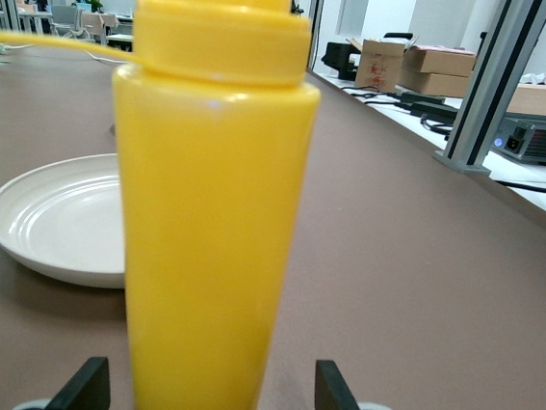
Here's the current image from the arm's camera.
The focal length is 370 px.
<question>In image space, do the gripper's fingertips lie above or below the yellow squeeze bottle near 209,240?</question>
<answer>Below.</answer>
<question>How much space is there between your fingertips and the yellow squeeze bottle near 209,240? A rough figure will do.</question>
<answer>10 cm.</answer>
